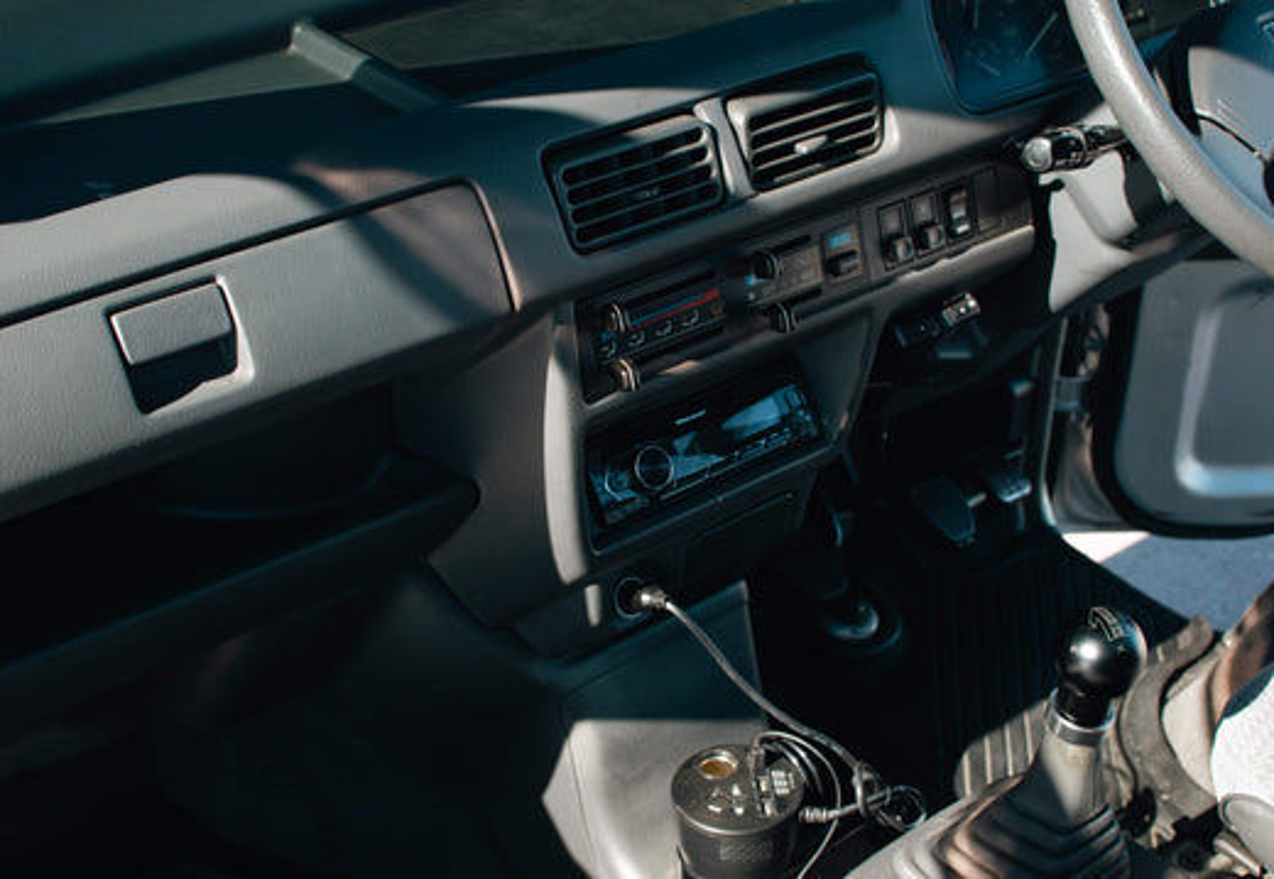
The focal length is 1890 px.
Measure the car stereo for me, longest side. It's about 0.18 meters long.
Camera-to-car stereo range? Depth: 1.45 meters.
